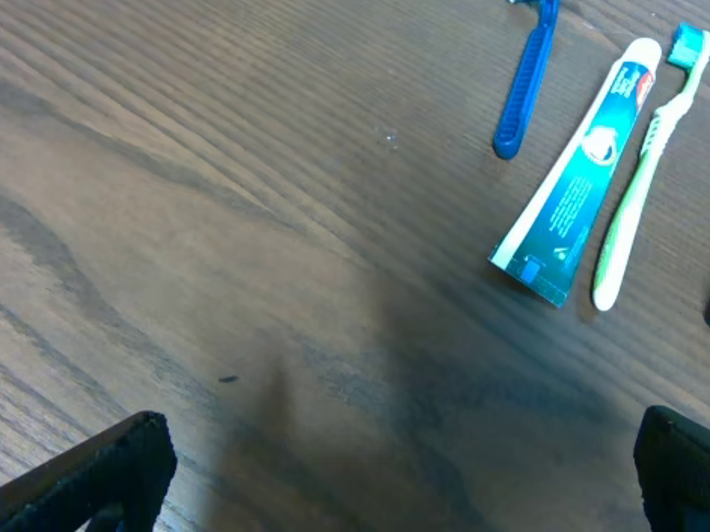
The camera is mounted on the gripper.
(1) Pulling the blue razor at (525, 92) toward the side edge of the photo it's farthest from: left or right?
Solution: Left
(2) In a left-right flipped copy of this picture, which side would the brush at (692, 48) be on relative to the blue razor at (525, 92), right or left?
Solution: Left
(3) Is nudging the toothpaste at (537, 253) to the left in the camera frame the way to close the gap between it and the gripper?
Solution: Yes
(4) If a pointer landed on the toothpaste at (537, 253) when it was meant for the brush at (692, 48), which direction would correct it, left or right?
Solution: Right
